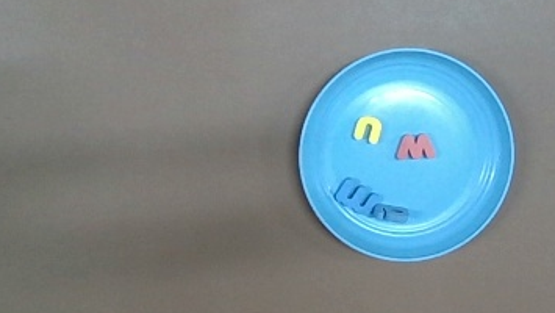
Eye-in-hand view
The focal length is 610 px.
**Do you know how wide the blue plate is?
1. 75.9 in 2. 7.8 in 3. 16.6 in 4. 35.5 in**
2. 7.8 in

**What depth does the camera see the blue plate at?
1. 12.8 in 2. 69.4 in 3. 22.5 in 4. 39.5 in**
3. 22.5 in

